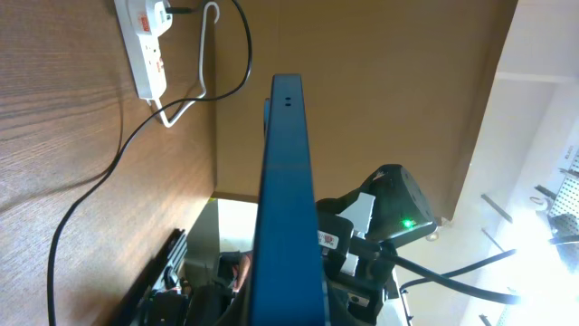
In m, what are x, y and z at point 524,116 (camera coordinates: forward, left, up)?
(2.082, -1.677, 0.338)

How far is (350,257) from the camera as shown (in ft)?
0.620

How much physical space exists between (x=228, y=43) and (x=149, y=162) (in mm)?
471

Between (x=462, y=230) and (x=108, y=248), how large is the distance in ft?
9.223

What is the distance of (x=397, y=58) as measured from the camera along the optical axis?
2.578ft

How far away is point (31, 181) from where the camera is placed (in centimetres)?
28.5

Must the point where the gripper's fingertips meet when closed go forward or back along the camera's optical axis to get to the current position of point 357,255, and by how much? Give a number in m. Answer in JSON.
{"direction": "forward", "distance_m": 0.093}

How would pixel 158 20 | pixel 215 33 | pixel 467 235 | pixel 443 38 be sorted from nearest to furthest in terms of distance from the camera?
pixel 158 20 → pixel 443 38 → pixel 215 33 → pixel 467 235

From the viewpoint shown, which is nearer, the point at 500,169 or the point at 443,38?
the point at 443,38

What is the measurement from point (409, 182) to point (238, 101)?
701 mm

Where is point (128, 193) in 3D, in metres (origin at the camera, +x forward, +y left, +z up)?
(0.461, 0.254, -0.047)

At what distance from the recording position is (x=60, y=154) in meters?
0.318

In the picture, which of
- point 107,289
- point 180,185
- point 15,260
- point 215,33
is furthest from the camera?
point 215,33

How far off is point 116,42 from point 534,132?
265.7cm

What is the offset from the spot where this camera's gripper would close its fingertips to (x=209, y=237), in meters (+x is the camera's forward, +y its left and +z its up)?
(2.663, 0.758, -0.662)

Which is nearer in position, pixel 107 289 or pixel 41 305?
pixel 41 305

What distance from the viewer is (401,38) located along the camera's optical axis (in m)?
0.769

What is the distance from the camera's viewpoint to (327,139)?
88.1 cm

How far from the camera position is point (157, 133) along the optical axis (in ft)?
1.775

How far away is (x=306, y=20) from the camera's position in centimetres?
77.8

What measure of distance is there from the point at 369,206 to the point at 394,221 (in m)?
0.070

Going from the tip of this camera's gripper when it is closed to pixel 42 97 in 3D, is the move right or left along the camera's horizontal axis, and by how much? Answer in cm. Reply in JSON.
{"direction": "left", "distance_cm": 24.6}

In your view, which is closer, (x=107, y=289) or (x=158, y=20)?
(x=158, y=20)

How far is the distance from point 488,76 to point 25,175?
3.145 ft

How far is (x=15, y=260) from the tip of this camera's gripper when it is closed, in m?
0.322

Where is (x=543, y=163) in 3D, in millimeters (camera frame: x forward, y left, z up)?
(2056, -1791, 1)

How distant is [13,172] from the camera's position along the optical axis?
0.267 metres
